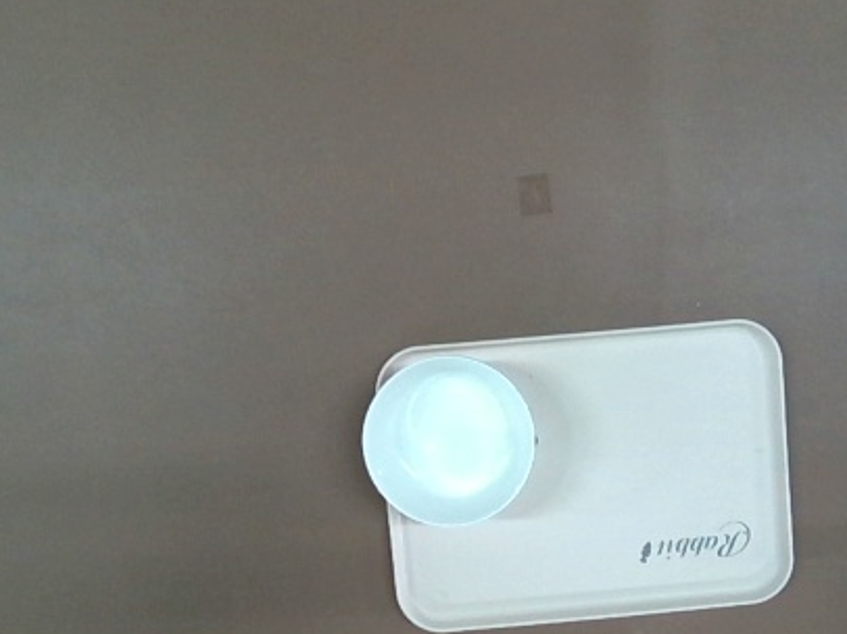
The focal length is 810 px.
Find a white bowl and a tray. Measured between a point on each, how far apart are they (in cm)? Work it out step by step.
White bowl: pixel (447, 436), depth ≈ 59.4 cm
Tray: pixel (668, 505), depth ≈ 62.0 cm
Difference in the image plane ≈ 17.6 cm
Depth difference = 62.0 - 59.4 = 2.6 cm
Total distance = √(difference in the image plane² + depth difference²) = √(17.6² + 2.6²) = 17.8 cm
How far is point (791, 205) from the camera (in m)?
0.606
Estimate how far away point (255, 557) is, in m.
0.618
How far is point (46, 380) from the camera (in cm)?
60.4
